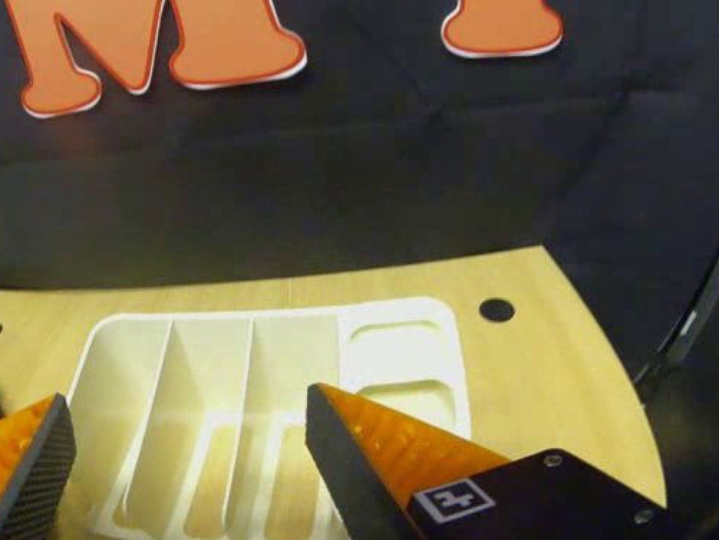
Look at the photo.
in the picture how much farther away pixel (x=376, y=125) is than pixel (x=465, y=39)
The distance from the camera to pixel (x=376, y=125) exceeds that to pixel (x=465, y=39) by 7.0 cm.

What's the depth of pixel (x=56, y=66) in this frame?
Pixel (x=56, y=66) lies at roughly 37.7 cm from the camera.

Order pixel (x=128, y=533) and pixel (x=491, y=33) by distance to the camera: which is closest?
Depth-wise, of pixel (x=128, y=533) and pixel (x=491, y=33), the nearer is pixel (x=128, y=533).

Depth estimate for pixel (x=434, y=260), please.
The distance between the lens and pixel (x=434, y=260) is 68.5 cm.

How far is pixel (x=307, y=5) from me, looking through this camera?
In this image, the depth of pixel (x=307, y=5) is roughly 37.5 cm.

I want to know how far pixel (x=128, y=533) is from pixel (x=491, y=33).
A string stretched from pixel (x=128, y=533) to pixel (x=491, y=33) would measure 67.3 cm.

